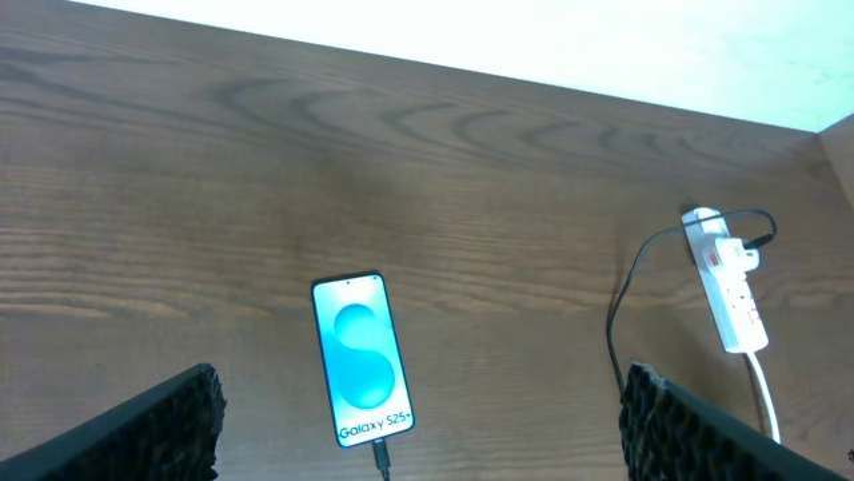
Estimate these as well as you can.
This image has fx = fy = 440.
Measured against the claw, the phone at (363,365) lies left.
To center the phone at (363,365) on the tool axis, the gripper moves 6.5 centimeters to the left and 22.3 centimeters down.
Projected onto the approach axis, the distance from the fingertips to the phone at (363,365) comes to 25.6 centimeters.
